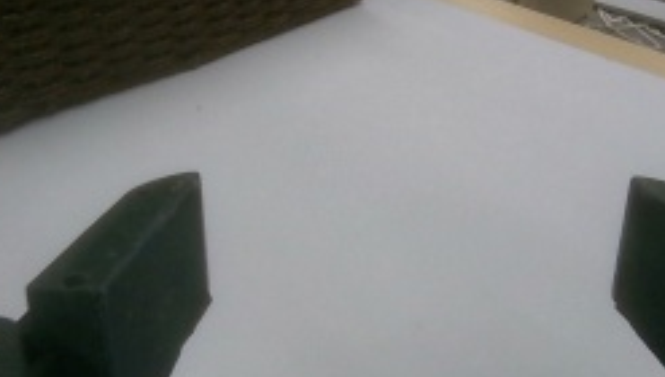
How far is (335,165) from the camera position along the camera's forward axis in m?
0.334

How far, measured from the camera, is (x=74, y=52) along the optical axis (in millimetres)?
366

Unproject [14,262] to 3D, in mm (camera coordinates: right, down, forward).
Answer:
(-146, 34, 276)

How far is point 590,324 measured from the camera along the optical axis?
0.802ft

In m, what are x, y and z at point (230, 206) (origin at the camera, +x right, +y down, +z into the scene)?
(-0.052, 0.009, 0.306)

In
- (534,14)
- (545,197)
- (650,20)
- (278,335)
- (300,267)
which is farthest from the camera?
(650,20)

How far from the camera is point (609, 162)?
13.17 inches

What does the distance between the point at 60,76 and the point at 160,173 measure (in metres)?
0.102

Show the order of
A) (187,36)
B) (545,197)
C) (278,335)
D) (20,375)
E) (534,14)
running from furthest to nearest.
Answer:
(534,14)
(187,36)
(545,197)
(278,335)
(20,375)

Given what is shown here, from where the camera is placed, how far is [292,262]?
0.275m

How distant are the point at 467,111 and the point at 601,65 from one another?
136 millimetres

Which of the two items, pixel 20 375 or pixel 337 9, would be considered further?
pixel 337 9

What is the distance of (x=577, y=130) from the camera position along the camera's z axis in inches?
14.24

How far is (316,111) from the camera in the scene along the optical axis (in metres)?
0.379

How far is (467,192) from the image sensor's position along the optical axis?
1.031ft

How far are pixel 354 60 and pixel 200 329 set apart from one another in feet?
0.837

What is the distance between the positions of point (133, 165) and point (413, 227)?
161 millimetres

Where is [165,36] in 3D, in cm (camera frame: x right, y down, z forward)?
(-11.4, -10.4, 40.2)

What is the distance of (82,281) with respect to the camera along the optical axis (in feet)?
0.227

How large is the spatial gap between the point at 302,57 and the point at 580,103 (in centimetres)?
20.2

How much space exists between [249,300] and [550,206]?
16.3 cm

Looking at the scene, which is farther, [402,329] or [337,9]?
[337,9]

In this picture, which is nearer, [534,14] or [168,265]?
[168,265]
